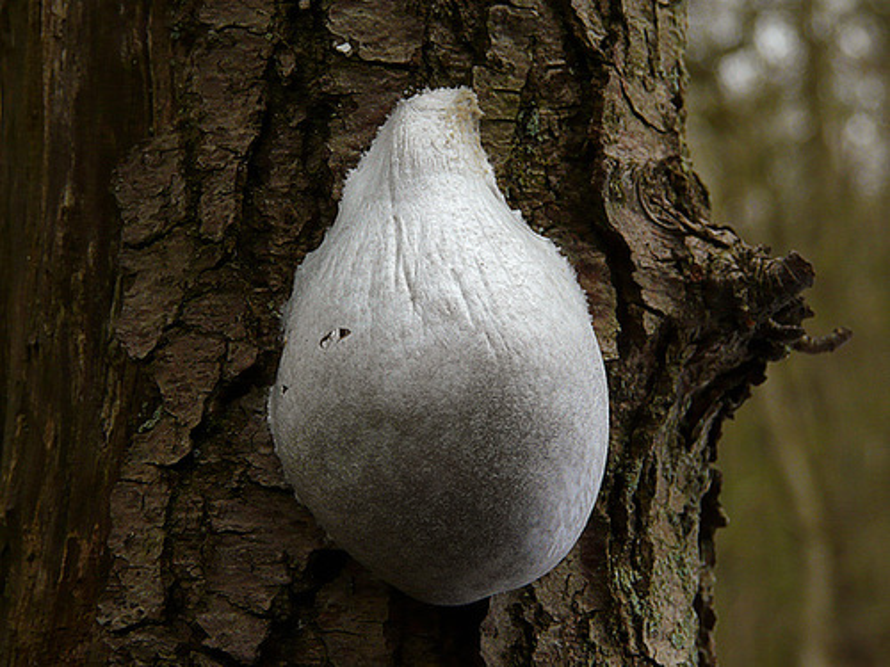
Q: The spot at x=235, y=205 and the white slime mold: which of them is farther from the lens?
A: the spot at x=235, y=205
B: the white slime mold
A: A
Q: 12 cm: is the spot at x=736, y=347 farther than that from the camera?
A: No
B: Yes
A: B
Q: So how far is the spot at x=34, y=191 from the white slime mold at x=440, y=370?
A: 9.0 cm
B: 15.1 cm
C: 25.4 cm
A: A
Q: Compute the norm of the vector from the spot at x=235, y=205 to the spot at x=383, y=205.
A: 2.7 cm
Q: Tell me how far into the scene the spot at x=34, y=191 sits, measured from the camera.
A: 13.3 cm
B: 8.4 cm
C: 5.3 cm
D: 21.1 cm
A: D
